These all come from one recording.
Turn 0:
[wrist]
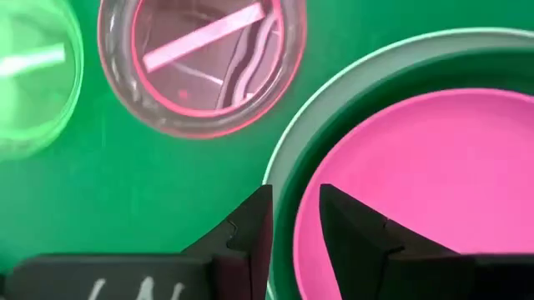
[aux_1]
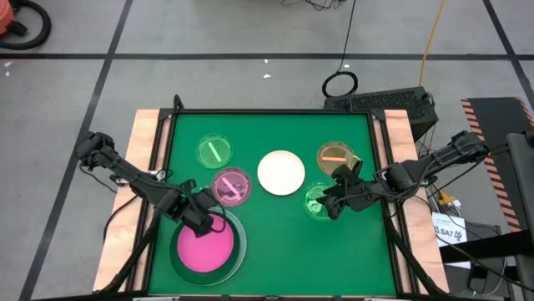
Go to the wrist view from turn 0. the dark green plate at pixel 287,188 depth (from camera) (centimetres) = 19.8
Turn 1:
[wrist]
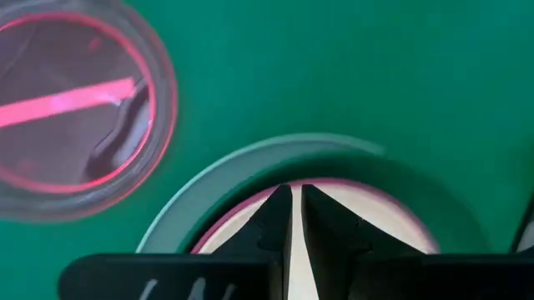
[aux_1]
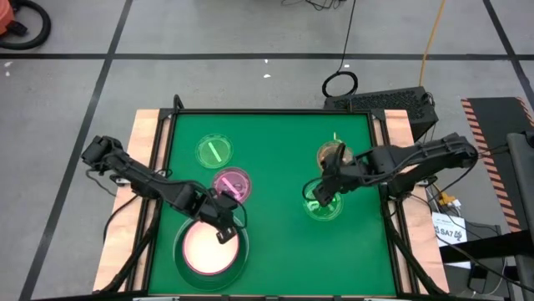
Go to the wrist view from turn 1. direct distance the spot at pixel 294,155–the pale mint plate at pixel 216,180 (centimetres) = 6.0
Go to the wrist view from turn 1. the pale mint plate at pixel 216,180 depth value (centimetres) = 19.1
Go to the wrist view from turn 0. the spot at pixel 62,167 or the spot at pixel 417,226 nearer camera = spot at pixel 417,226
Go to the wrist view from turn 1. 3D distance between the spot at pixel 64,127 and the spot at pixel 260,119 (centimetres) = 13.8
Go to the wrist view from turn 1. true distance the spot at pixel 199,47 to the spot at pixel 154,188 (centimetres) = 10.9
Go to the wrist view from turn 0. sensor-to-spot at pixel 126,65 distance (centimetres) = 21.7
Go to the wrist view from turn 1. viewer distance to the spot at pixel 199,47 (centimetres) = 20.0
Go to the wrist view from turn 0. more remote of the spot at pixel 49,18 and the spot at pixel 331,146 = spot at pixel 49,18
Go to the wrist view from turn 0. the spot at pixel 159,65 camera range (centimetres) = 21.4
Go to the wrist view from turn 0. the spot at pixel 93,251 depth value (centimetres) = 23.3
